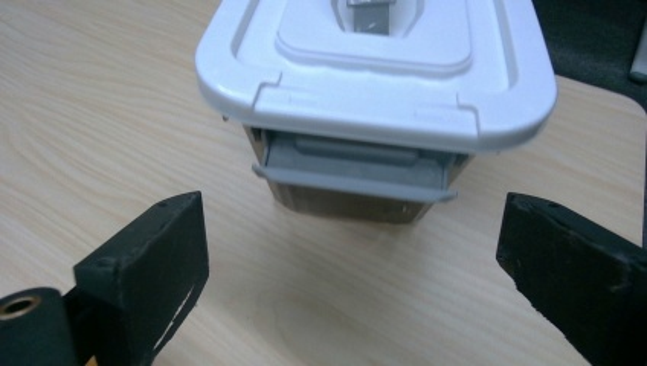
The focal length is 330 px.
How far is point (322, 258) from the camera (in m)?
0.241
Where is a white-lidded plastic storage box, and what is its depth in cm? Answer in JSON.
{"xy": [374, 78], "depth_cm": 15.5}
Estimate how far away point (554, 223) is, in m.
0.074
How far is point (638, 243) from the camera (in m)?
0.247
